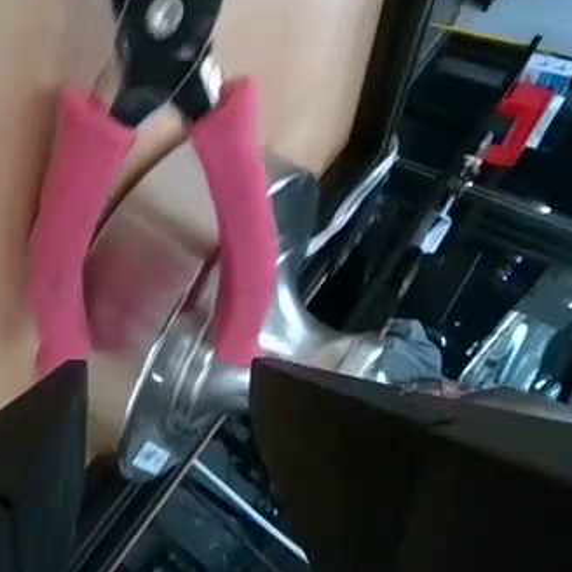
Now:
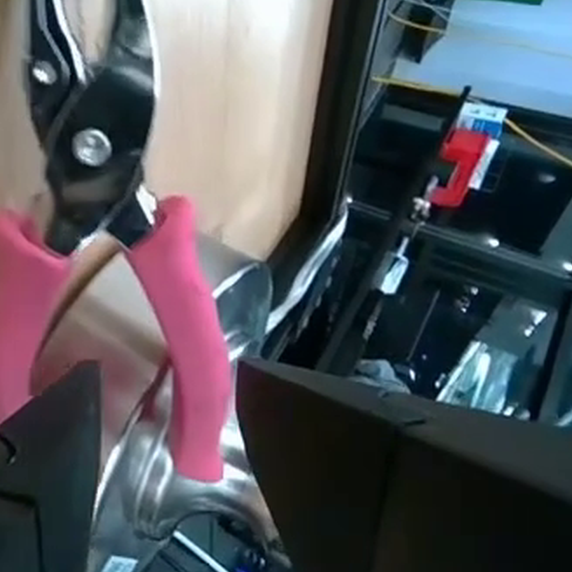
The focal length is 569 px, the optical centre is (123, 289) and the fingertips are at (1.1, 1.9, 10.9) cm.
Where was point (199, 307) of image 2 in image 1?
[257, 189]
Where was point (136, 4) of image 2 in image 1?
out of view
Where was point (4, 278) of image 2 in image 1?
[68, 147]
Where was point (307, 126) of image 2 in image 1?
[362, 64]
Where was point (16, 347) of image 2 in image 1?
[74, 223]
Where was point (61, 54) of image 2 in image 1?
out of view
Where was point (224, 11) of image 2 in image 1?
out of view
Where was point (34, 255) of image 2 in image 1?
[98, 127]
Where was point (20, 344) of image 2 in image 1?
[78, 220]
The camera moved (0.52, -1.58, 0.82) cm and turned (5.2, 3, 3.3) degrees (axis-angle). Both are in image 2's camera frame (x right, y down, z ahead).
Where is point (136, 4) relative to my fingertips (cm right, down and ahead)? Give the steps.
Same point in image 1: out of view, so can't triangulate
Depth by eye: about 10.1 cm
Right of the camera = (x - centre x) * depth / focal length = (136 - 123) * 10.1 / 569 = 0.2 cm
Down from the camera = (y - centre y) * depth / focal length = (4 - 289) * 10.1 / 569 = -5.1 cm
From the fingertips = (right, down, depth) - fingertips = (0.2, -5.1, 10.1) - (1.1, 1.9, 10.9) = (-0.9, -7.0, -0.8) cm
Between the fingers? no
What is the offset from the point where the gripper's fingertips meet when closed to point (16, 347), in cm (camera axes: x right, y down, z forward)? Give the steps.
Same point in image 1: (74, 223)
Lens distortion: small
Corrected for the turn = (74, 223) rotated by (-5.2, -3, -3.3) degrees = (42, 278)
Shift in y = 278 - 347 = -69 px
Pixels from centre = 278 - 289 = -11 px
Depth = (focal length * move down - pixels from centre * move ahead) / shift = (569 * (-1.58) - (-11) * 0.82) / (-69) = (-899.02 - (-9.02)) / (-69) = -890 / (-69) = 12.9 cm
Right of the camera = (x - centre x) * depth / focal length = (16 - 123) * 12.9 / 569 = -2.4 cm
Down from the camera = (y - centre y) * depth / focal length = (347 - 289) * 12.9 / 569 = 1.3 cm
From the fingertips = (right, down, depth) - fingertips = (-2.4, 1.3, 12.9) - (1.1, 1.9, 10.9) = (-3.5, -0.6, 2.0) cm
Between the fingers? no
